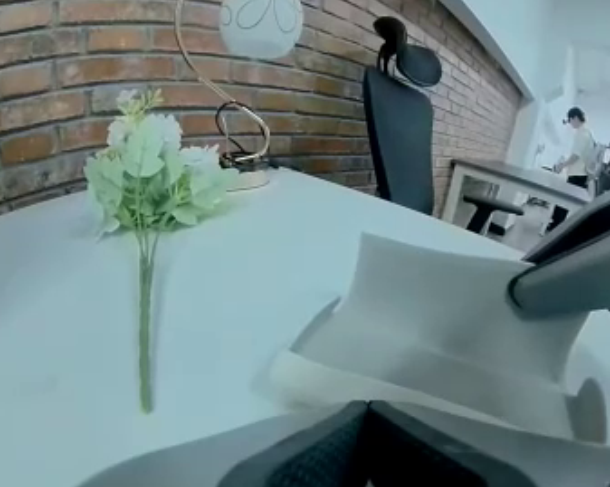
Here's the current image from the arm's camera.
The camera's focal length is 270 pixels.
Query: depth from camera for point (x=466, y=181)
Answer in mm. Return JSON.
Result: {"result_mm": 1480}
Query: Estimate the camera's range to the case located at (x=462, y=317). Answer in mm. Return JSON.
Result: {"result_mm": 135}
Query: the camera and point (x=333, y=399) more than 50 mm apart? Return JSON.
Result: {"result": true}
Query: Check: point (x=413, y=375) nearer than 240 mm to camera? Return JSON.
Result: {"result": true}
